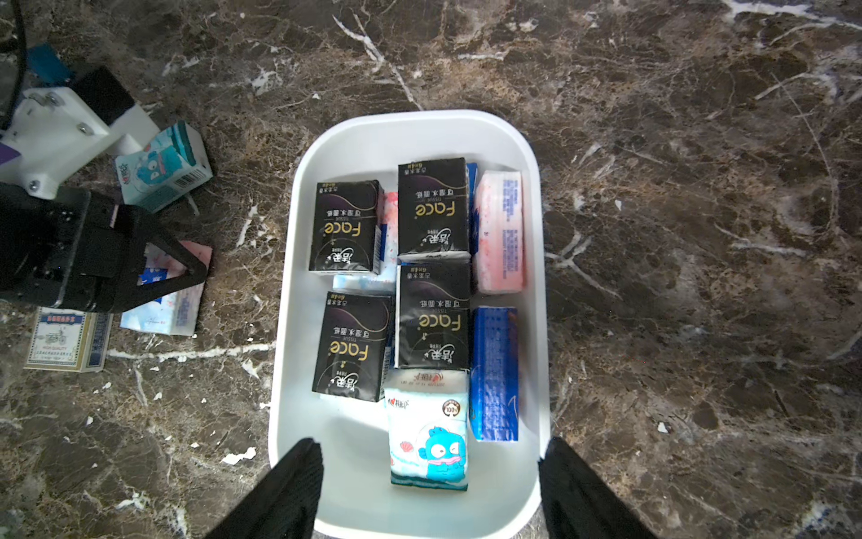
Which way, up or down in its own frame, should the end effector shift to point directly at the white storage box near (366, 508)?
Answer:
down
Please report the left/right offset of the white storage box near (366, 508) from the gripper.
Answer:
0.038 m left
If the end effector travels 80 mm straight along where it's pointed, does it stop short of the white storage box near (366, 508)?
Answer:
no
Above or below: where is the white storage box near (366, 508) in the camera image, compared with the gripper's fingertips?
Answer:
below
